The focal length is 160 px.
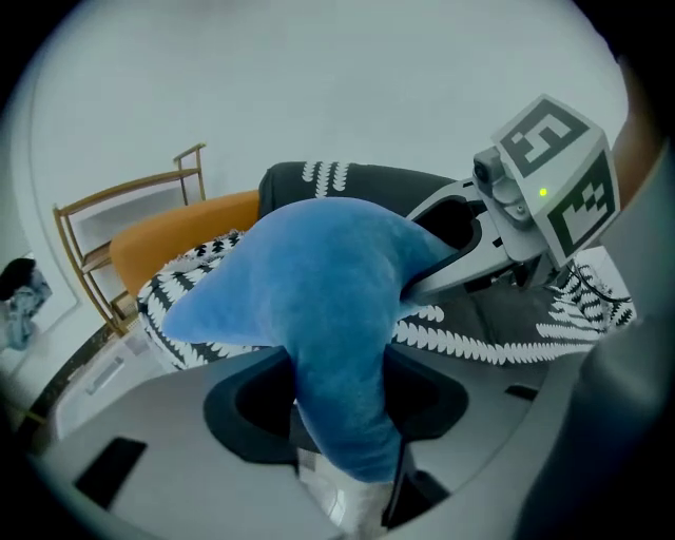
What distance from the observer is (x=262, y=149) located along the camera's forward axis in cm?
64.9

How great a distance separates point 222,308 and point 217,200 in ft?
1.74

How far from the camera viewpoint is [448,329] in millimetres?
264

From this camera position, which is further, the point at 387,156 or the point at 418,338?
the point at 387,156

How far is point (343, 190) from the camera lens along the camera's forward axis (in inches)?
22.62

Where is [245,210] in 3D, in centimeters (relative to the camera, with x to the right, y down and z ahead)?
(-35.1, -21.9, 54.7)

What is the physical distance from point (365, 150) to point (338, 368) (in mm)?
712

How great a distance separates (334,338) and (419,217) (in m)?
0.17

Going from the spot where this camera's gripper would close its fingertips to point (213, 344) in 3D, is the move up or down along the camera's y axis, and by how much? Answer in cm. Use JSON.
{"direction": "down", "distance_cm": 7.4}

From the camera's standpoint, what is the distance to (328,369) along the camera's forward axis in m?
0.07

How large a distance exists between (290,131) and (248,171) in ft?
1.05

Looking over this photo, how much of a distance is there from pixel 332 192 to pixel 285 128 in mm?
409

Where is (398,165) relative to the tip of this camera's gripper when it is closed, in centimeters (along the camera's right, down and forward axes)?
(23.2, -45.3, 42.9)

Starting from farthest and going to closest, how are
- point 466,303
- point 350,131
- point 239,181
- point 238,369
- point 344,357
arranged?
point 239,181, point 350,131, point 466,303, point 344,357, point 238,369

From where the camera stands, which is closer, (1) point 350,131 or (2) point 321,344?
(2) point 321,344

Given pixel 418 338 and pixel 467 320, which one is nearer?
pixel 418 338

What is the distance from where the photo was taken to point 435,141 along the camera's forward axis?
1.493ft

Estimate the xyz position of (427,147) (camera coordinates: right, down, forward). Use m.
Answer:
(0.346, -0.458, 0.474)

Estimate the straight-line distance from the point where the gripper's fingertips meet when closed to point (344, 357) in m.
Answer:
0.04

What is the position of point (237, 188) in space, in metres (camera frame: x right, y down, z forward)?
(-0.573, -0.460, 0.788)

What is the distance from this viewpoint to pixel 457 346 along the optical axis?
237 mm

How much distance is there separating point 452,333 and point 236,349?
0.38m

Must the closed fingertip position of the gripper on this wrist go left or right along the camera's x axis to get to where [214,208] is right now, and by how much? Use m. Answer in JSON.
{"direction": "left", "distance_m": 0.402}

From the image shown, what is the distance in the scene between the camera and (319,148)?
0.59 metres

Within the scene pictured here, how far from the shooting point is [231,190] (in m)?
0.81

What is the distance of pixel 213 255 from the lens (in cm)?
41.3

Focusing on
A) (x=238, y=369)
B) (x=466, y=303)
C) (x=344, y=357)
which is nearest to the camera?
(x=238, y=369)
